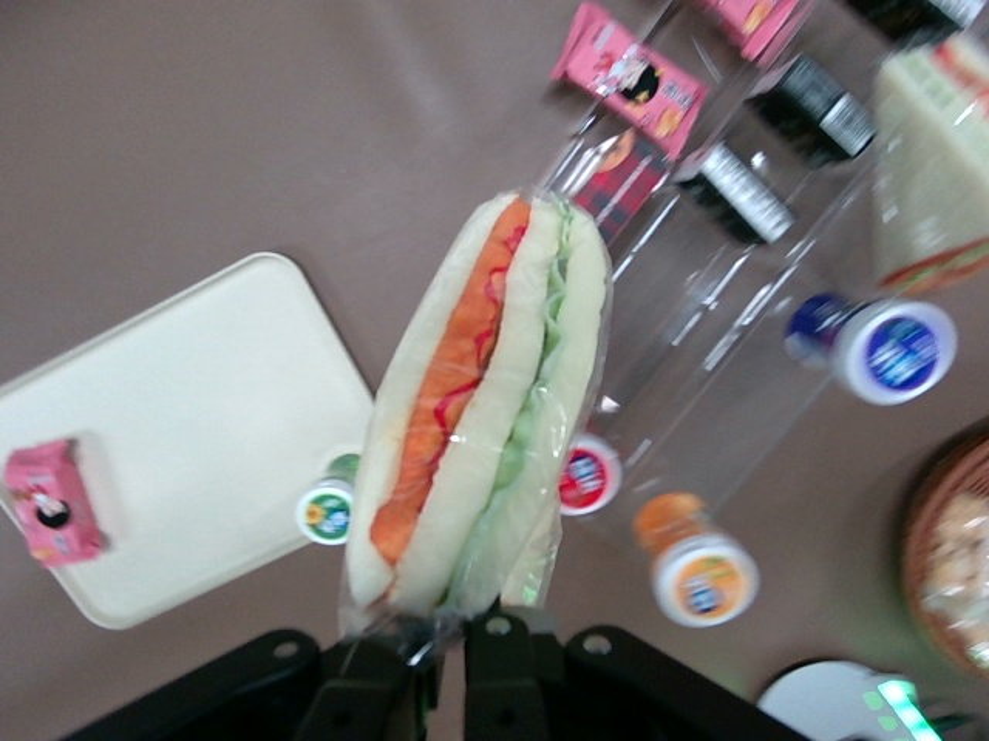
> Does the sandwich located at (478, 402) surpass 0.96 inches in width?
Yes
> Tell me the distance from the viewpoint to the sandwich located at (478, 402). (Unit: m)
Approx. 0.140 metres
